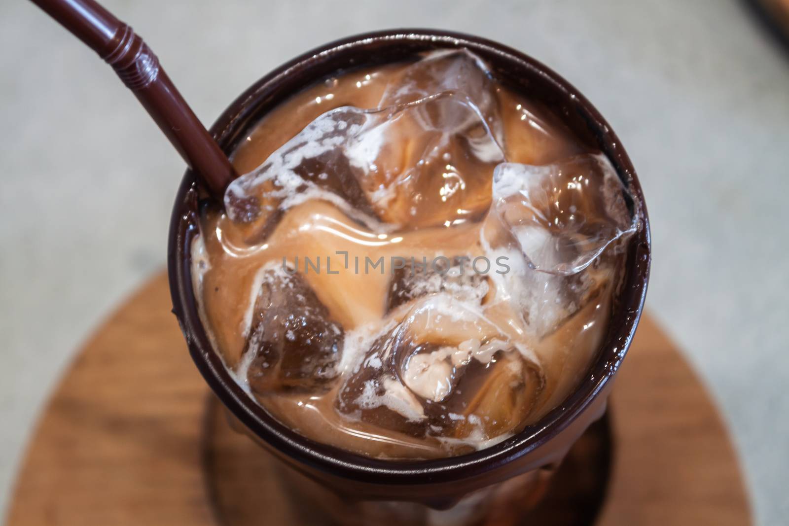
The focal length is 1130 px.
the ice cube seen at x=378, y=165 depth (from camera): 7.7 inches.
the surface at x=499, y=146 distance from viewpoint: 7.6 inches.
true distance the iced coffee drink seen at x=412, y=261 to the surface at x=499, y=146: 1.0 inches.
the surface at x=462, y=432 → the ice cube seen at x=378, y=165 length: 2.0 inches.
